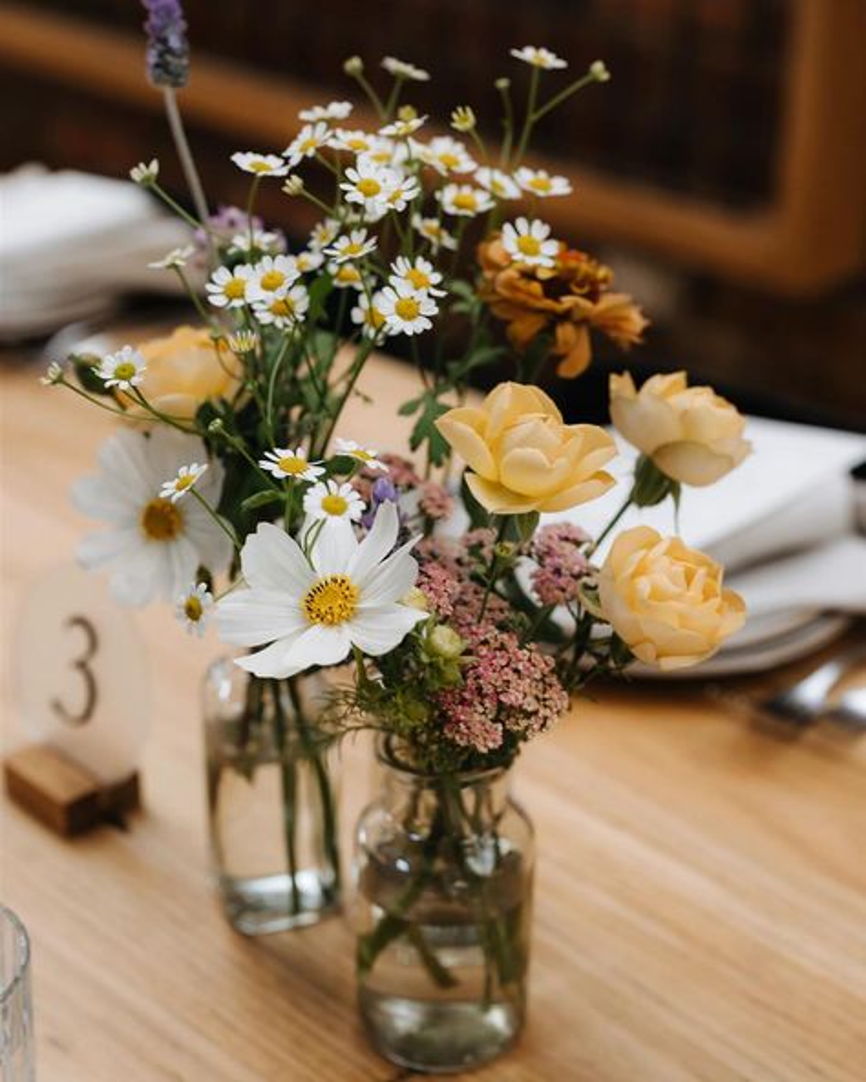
### Is the distance from the camera to the clear glass vase seen at (443, 918) greater than the distance to the white cosmos flower seen at (320, 598)? Write 1 for yes and 0 for no.
1

### Give me the direct distance from the clear glass vase seen at (443, 918) to the white cosmos flower seen at (320, 598).
The distance from the clear glass vase seen at (443, 918) to the white cosmos flower seen at (320, 598) is 18.8cm.

### i need the depth for the spot at pixel (240, 770)
Along the camera's viewing axis, the spot at pixel (240, 770) is 110.5cm out.

### How far away does the yellow rose seen at (527, 452) sit from the point where this was shot?
In camera coordinates, the yellow rose seen at (527, 452) has a depth of 87.1cm.

### depth from camera for the spot at pixel (759, 929)
From the viewpoint of this photo, the spot at pixel (759, 929) is 111.4cm away.

### Checking: how far is the spot at pixel (156, 790) from my camera right now?
The spot at pixel (156, 790) has a depth from the camera of 121.5cm.

